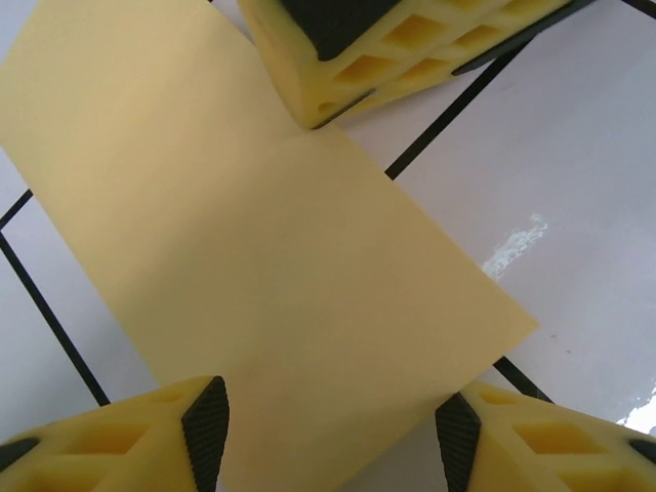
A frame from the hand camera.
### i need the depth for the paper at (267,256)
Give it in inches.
4.9

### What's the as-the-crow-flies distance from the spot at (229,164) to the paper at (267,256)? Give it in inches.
1.3

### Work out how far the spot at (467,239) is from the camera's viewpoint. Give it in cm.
11.3

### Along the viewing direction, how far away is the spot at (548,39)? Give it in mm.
117

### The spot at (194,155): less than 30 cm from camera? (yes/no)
yes

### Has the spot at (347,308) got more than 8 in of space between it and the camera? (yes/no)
no

